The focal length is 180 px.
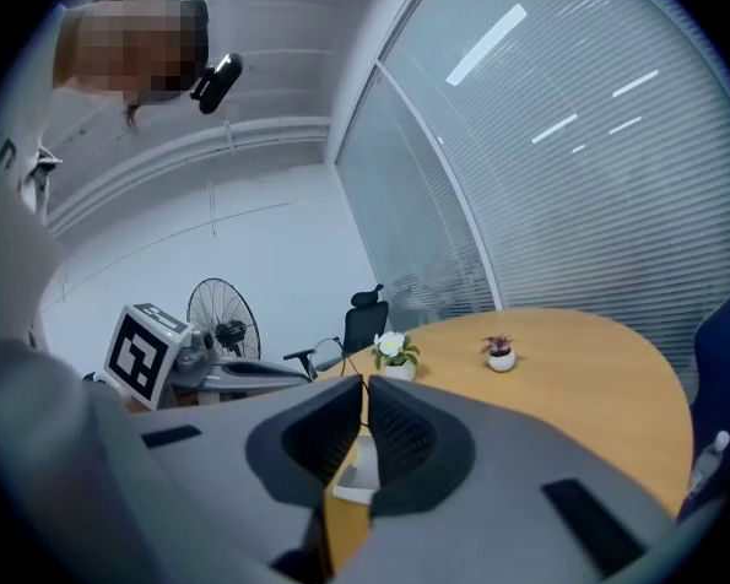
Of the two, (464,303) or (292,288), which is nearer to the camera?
(464,303)

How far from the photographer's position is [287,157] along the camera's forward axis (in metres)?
1.803

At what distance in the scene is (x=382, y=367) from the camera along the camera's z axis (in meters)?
0.623

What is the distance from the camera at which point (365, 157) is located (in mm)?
1249

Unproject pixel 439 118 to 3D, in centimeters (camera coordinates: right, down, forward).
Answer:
(35.0, -81.9, 63.0)

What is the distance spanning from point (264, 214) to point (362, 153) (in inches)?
43.91

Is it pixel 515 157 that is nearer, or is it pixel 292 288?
pixel 515 157

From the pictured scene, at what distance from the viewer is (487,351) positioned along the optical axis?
0.368 m

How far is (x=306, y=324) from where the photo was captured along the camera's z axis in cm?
164.6

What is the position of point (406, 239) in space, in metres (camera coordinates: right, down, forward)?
(0.278, -0.347, 1.182)

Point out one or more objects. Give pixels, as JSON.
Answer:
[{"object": "case", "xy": [356, 468]}]

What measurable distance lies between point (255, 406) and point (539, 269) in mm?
854

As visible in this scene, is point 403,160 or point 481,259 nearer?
point 481,259

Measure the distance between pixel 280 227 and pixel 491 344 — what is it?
188.9 cm

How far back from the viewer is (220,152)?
4.051 ft

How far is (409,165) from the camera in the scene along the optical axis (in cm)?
92.4

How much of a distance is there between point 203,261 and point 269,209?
2.720ft

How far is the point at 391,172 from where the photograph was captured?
106.7cm
